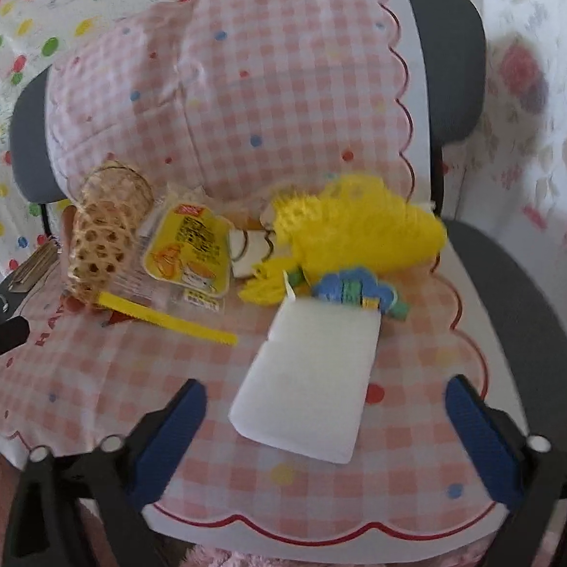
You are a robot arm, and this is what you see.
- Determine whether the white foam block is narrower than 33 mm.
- no
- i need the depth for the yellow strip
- 194 mm
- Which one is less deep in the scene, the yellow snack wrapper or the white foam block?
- the white foam block
